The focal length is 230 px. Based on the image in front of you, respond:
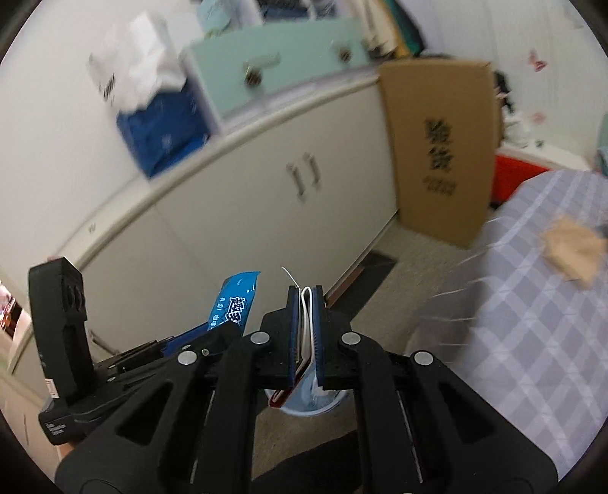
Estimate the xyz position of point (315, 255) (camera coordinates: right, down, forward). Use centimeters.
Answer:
(3.4, 7.2, 81.0)

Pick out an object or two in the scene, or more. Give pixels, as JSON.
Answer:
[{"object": "folded carton", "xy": [306, 322]}]

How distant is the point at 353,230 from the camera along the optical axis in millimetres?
928

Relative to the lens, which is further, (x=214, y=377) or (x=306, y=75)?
(x=306, y=75)

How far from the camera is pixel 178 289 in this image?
0.503 metres

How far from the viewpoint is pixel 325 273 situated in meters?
0.891

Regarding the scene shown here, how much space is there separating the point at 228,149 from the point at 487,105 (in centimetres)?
80.1

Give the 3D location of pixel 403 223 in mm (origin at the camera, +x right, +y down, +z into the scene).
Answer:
(515, -58, 1155)

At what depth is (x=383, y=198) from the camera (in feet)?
3.360

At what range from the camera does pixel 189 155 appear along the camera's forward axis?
527 millimetres

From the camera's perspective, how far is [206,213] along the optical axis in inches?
19.74

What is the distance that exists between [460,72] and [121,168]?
1.208 meters

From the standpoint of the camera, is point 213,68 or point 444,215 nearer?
point 213,68

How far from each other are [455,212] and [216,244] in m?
0.938

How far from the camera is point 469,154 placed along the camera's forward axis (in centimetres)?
67.1

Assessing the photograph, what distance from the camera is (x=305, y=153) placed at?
0.643 m

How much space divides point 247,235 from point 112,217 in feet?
1.167

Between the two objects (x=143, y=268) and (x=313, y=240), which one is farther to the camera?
(x=313, y=240)
